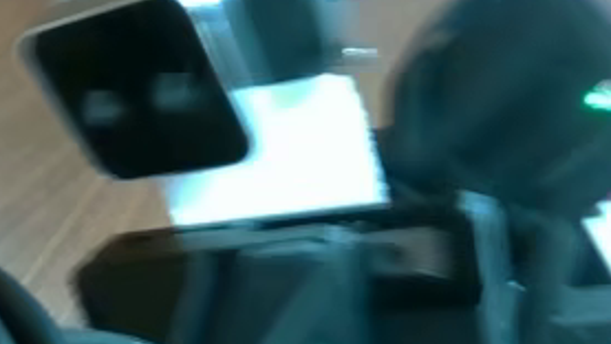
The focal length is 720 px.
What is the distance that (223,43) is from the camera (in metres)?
0.142

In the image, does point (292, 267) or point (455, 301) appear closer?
point (292, 267)

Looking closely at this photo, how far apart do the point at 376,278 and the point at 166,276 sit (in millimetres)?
48

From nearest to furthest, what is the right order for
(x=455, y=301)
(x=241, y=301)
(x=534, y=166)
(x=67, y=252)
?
(x=241, y=301) < (x=455, y=301) < (x=534, y=166) < (x=67, y=252)

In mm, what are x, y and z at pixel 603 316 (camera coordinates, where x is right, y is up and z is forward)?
(98, -49, 252)

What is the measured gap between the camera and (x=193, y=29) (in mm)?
139

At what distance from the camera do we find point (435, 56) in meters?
0.220

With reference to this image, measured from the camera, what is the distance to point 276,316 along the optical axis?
13.6 cm

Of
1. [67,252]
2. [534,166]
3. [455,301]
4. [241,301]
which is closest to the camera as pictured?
[241,301]

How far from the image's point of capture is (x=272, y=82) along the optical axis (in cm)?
15.1

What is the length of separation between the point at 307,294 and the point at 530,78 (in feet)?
0.337

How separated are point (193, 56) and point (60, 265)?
0.328m

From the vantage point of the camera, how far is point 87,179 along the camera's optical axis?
0.510m

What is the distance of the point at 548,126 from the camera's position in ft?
0.693

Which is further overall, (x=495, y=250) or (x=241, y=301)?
(x=495, y=250)

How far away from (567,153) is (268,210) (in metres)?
0.094

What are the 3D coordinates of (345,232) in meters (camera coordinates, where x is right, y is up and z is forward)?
(0.008, -0.014, 0.160)

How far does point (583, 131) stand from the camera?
0.697 ft

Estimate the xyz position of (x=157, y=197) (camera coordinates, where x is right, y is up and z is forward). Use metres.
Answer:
(-0.122, -0.021, 0.581)

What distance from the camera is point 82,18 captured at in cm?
13.7

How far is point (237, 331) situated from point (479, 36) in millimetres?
119
